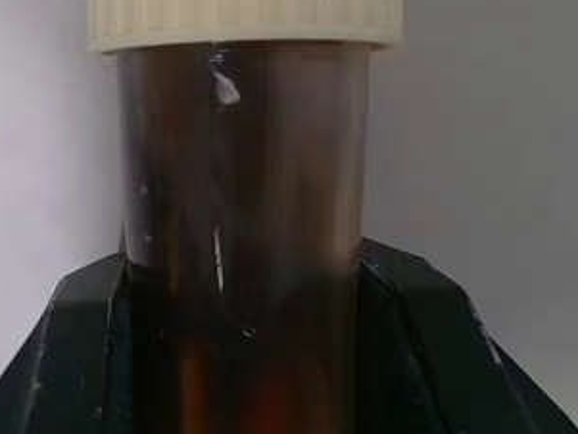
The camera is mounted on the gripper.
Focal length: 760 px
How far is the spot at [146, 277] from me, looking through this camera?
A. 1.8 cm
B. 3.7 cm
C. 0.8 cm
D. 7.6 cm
D. 7.6 cm
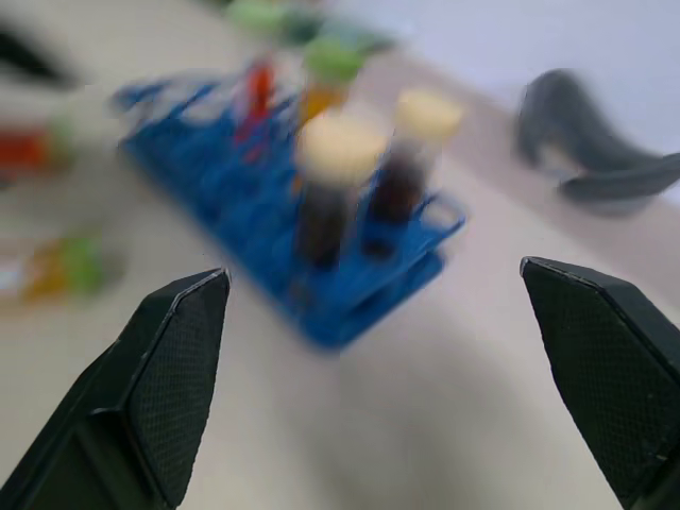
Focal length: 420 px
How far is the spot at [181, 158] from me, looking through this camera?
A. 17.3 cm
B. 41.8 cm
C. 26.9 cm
C. 26.9 cm
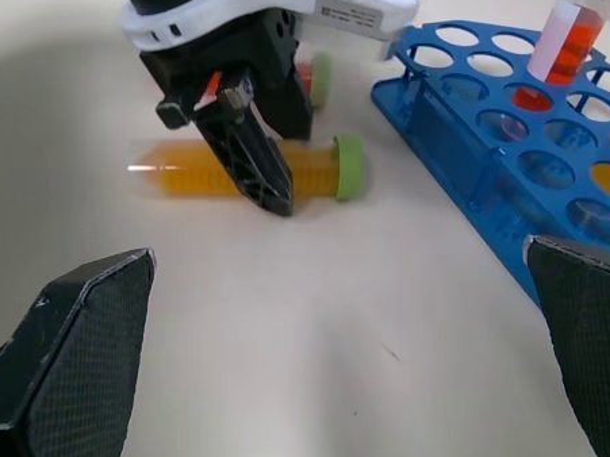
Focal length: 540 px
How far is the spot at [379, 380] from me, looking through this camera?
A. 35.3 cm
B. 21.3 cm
B. 21.3 cm
